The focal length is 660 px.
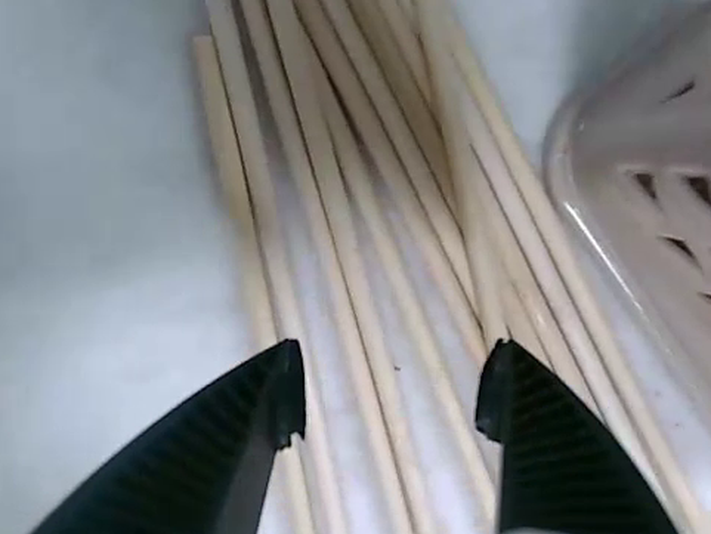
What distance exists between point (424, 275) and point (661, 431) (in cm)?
7.9

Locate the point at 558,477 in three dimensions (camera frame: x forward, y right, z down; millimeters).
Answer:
(93, 28, 29)

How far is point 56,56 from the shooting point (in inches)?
5.67

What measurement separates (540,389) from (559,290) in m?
0.062

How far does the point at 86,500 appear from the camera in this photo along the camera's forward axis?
8.8cm

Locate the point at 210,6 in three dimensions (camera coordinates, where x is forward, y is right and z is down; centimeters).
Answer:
(14.9, -3.3, -5.8)

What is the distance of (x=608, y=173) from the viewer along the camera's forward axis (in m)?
0.149

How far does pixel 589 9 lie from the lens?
16.8 centimetres

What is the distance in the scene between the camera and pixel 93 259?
0.150 meters

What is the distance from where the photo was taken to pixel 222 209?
15.5 cm

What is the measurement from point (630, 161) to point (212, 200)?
91mm

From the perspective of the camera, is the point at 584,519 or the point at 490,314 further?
the point at 490,314

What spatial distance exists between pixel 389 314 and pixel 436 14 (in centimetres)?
7.3

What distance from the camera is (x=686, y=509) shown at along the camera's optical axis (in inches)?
7.25

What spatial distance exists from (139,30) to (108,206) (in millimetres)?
40

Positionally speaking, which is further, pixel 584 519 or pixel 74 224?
pixel 74 224

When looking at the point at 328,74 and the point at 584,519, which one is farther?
the point at 328,74

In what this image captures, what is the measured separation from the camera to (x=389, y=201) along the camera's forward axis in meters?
0.162

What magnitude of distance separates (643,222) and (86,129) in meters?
0.123

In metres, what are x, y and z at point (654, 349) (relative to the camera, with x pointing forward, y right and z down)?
(0.179, 0.079, 0.022)

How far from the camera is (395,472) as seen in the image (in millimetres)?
171
